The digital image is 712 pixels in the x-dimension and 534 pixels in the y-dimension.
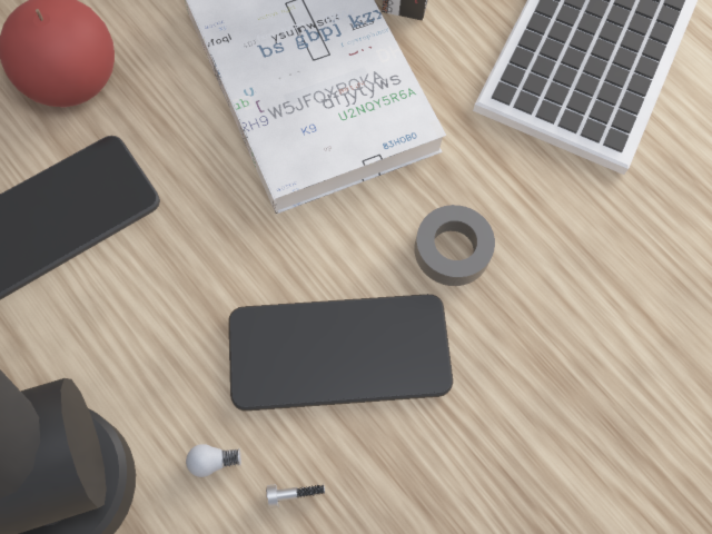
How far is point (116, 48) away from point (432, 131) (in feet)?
0.897

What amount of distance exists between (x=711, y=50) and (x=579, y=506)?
0.403 m

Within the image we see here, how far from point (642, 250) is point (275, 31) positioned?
33.6 centimetres

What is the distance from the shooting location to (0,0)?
0.708 m

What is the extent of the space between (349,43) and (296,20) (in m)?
0.048

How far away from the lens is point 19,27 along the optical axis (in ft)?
1.998

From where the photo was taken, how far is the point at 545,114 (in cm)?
66.2

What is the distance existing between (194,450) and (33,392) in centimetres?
12.6

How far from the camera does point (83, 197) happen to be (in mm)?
634

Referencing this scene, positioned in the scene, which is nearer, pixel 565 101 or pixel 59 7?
pixel 59 7

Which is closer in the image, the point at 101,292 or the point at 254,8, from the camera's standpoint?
the point at 101,292

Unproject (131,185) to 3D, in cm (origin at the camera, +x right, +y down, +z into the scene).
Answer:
(-17.1, -6.2, 63.9)

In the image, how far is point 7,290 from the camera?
606 millimetres

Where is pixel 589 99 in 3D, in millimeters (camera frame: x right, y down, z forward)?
(186, -134, 668)

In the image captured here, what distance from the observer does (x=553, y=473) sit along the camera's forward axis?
1.889ft

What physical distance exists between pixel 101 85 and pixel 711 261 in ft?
1.597

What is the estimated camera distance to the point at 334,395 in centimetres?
58.3

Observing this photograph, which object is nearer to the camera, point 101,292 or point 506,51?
point 101,292

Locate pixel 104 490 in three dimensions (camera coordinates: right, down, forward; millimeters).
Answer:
(-149, 132, 495)

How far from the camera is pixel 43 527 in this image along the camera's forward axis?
0.520 m

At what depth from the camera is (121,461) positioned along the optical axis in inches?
21.19
